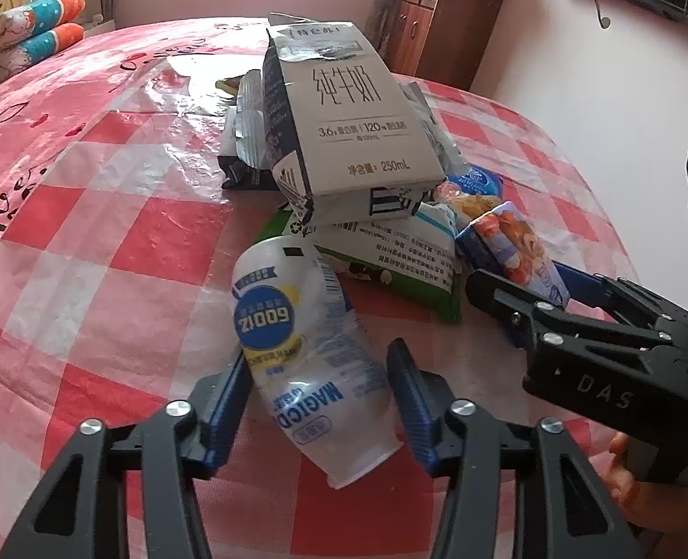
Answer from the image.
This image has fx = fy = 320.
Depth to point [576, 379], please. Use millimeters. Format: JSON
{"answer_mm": 79}

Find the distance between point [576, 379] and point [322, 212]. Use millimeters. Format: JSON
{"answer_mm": 113}

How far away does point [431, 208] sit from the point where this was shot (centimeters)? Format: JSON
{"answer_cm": 15}

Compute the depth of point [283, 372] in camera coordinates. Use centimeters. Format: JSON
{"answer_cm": 9}

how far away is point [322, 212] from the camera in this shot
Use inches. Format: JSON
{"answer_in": 5}

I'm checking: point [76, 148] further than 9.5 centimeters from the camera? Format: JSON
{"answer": true}

